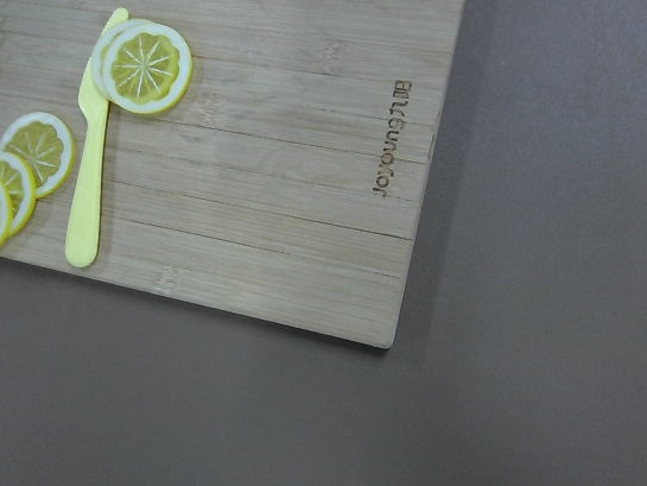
1. If I'm looking through this camera, how far away is the spot at (452,345) (centimeters)? Answer in a sentence.
The camera is separated from the spot at (452,345) by 31.7 centimeters.
2. What is the depth value of the spot at (283,269) (centimeters)? Answer in a sentence.
Seen from the camera, the spot at (283,269) lies at a depth of 32.8 centimeters.
3. How far apart are the spot at (283,269) and the spot at (215,207) in real space, point to point (centimeters)? Answer in a sentence.
Between the spot at (283,269) and the spot at (215,207), the distance is 5.9 centimeters.
4. i need the depth for the spot at (215,207)
Give it in centimeters. Answer in a sentence.
The distance between the lens and the spot at (215,207) is 34.1 centimeters.
5. How far from the camera would you say the spot at (452,239) is (centimeters)? Answer in a sentence.
The spot at (452,239) lies at roughly 32.3 centimeters from the camera.
6. Let me know the depth of the spot at (506,181). Give it in centimeters. Answer in a sentence.
The distance from the camera to the spot at (506,181) is 32.1 centimeters.
